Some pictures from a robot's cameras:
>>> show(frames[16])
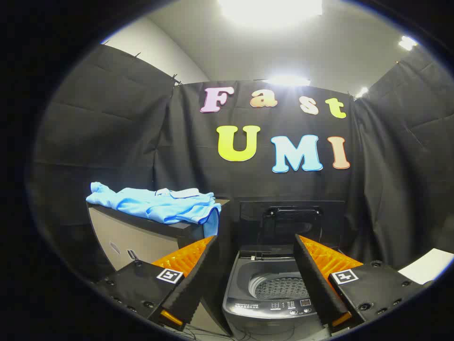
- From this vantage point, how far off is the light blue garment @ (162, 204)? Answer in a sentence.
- The depth is 28.1 centimetres.
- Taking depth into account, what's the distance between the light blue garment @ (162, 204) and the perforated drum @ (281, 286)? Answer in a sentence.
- It comes to 43.6 centimetres.
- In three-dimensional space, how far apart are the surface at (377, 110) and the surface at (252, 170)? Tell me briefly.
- ~125.6 centimetres
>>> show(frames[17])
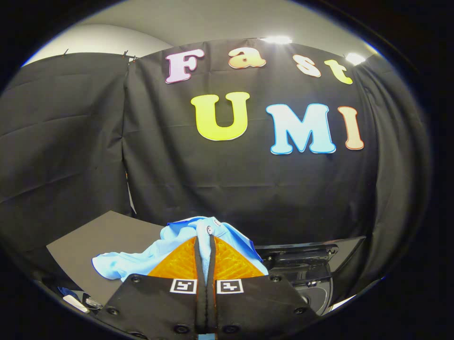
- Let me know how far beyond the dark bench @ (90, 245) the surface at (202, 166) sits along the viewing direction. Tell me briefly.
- By about 63.9 centimetres.
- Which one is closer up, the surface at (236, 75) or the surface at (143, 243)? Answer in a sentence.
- That would be the surface at (143, 243).
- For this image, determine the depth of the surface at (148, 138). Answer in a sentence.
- It's about 82.4 centimetres away.
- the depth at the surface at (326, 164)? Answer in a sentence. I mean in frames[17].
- That's 72.4 centimetres.
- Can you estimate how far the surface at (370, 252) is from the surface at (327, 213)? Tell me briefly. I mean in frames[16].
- Approximately 80.2 centimetres.
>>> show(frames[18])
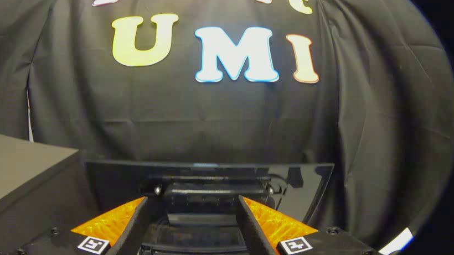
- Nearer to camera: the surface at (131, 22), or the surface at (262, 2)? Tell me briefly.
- Should be the surface at (131, 22).
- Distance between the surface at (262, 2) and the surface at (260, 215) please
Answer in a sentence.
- My estimate is 107.2 centimetres.
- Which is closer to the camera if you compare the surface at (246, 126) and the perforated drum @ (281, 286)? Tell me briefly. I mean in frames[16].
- Closer: the perforated drum @ (281, 286)
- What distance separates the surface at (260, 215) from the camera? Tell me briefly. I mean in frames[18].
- Roughly 11.5 centimetres from the viewpoint.
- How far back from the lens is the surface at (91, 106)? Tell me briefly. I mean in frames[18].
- Depth: 65.3 centimetres.
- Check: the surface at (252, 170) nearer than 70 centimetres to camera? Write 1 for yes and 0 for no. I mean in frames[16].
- 0
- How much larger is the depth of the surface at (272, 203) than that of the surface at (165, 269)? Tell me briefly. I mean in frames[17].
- Around 74.0 centimetres deeper.
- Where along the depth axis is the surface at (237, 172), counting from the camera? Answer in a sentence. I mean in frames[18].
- I'd say 20.3 centimetres.
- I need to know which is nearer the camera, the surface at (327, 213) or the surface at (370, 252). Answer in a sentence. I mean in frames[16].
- The closer one is the surface at (327, 213).
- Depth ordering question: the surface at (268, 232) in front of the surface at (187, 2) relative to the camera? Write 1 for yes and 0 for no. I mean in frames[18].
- 1
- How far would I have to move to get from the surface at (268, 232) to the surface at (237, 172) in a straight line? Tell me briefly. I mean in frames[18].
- Roughly 11.5 centimetres in a straight line.
